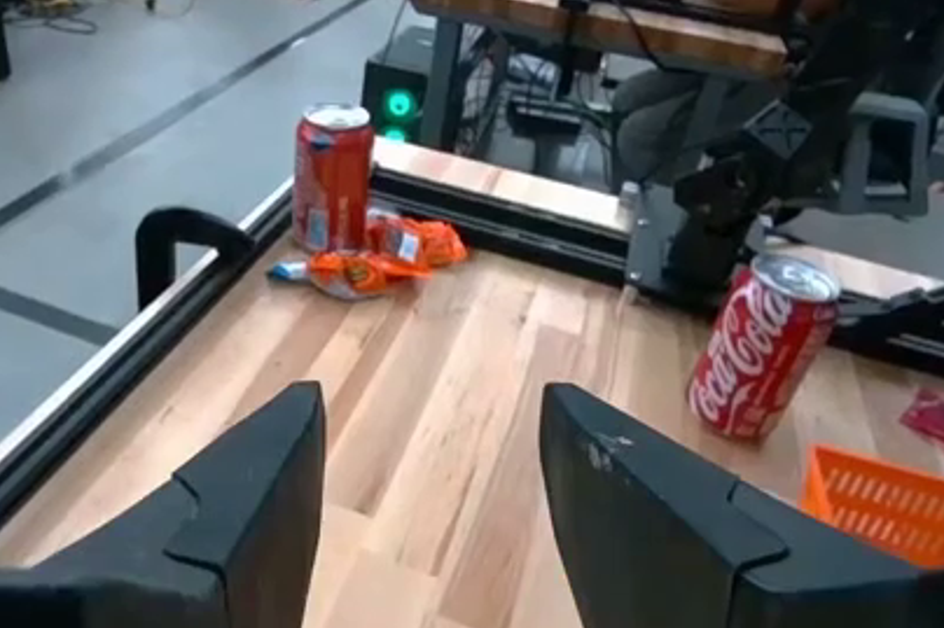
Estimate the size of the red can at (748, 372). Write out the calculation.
Physical span: about 12.9 cm
Edge pixels: (719, 432), (804, 263)
Apparent span = sqrt((804 - 719)^2 + (432 - 263)^2) = 189 px
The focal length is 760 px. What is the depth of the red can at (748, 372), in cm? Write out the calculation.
Distance = focal length * physical span / apparent span = 760 * 12.9 / 189 = 51.9 cm
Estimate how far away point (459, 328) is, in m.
0.61
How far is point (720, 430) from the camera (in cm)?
53.4
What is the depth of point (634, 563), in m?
0.08
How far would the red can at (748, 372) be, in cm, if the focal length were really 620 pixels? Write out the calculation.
Distance = focal length * physical span / apparent span = 620 * 12.9 / 189 = 42.3 cm
